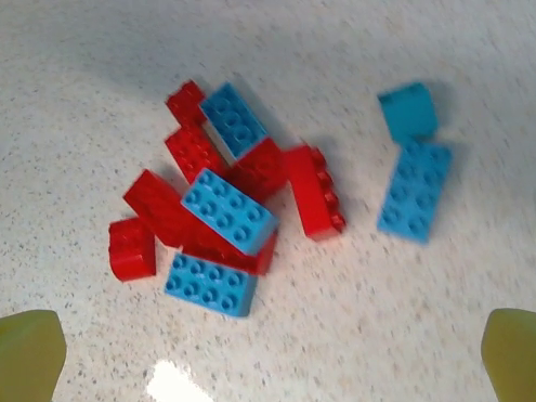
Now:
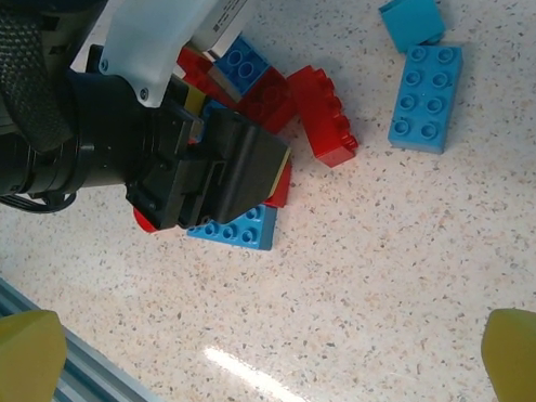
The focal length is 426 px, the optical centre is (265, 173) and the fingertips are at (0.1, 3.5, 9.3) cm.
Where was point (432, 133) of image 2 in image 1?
[418, 227]
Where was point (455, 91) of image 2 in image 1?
[442, 188]
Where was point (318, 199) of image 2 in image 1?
[301, 273]
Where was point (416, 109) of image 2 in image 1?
[405, 202]
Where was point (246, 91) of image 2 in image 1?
[239, 155]
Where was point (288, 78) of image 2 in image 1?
[283, 151]
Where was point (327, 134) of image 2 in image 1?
[317, 212]
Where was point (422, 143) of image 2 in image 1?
[408, 235]
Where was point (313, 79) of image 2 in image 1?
[308, 156]
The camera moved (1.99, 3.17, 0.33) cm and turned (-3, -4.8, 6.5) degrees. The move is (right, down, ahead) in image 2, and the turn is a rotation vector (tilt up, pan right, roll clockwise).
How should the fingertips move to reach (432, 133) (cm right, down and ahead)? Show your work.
Same point in image 1: (418, 227)
Lens distortion: small
With the camera's turn undone = (418, 227) rotated by (3, 4.8, -6.5) degrees = (463, 186)
Disparity in y = 186 − 133 = 53 px
Pixels from centre = 186 − 173 = 13 px
Depth = (focal length × move down − pixels from centre × move ahead) / disparity = (426 × 3.17 − 13 × 0.33) / 53 = (1350.42 − 4.29) / 53 = 1346.13 / 53 = 25.4 cm
Right of the camera = (x − centre x) × depth / focal length = (432 − 265) × 25.4 / 426 = 10.0 cm
Down from the camera = (y − centre y) × depth / focal length = (133 − 173) × 25.4 / 426 = -2.4 cm
Offset = (right, down, depth) − fingertips = (10.0, -2.4, 25.4) − (0.1, 3.5, 9.3) = (9.9, -5.9, 16.1) cm
Would closing now pinch that exact spot? no
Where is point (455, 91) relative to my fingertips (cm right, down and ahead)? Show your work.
Same point in image 1: (442, 188)
Lens distortion: small
With the camera's turn undone = (442, 188) rotated by (3, 4.8, -6.5) degrees = (485, 143)
Disparity in y = 143 − 91 = 52 px
Pixels from centre = 143 − 173 = -30 px
Depth = (focal length × move down − pixels from centre × move ahead) / disparity = (426 × 3.17 − (-30) × 0.33) / 52 = (1350.42 − (-9.9)) / 52 = 1360.32 / 52 = 26.2 cm
Right of the camera = (x − centre x) × depth / focal length = (455 − 265) × 26.2 / 426 = 11.7 cm
Down from the camera = (y − centre y) × depth / focal length = (91 − 173) × 26.2 / 426 = -5.0 cm
Offset = (right, down, depth) − fingertips = (11.7, -5.0, 26.2) − (0.1, 3.5, 9.3) = (11.6, -8.5, 16.9) cm
Would closing now pinch that exact spot? no
